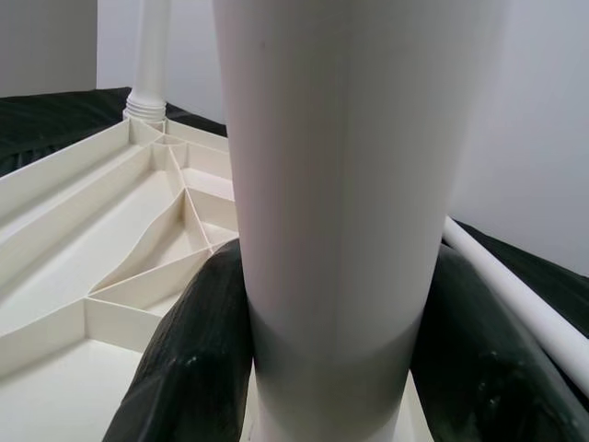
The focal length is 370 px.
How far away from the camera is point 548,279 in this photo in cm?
44.9

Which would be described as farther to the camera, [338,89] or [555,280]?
[555,280]

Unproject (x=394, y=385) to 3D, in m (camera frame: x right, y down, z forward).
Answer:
(0.019, 0.032, 0.071)

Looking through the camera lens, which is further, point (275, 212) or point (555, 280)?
point (555, 280)

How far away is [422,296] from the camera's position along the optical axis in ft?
0.206

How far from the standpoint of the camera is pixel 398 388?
7.3 centimetres

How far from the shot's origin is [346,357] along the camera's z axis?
6.2cm

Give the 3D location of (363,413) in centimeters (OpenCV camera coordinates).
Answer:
(1.3, 3.8, 7.1)

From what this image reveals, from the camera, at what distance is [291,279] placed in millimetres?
57

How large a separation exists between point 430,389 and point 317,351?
2.2 cm

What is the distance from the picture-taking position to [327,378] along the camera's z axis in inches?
2.56

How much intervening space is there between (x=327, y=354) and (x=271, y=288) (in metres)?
0.015

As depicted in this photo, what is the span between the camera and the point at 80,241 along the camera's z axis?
0.271 metres

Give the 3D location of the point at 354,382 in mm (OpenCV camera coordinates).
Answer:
(11, 29, 65)

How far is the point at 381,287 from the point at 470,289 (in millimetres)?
19

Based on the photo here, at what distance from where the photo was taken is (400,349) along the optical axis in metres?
0.065

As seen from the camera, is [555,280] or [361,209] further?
[555,280]

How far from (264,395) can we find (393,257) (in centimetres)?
4.3

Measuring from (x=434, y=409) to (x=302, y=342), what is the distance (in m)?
0.026

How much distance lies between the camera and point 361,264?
54 millimetres

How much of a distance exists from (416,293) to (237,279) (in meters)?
0.031
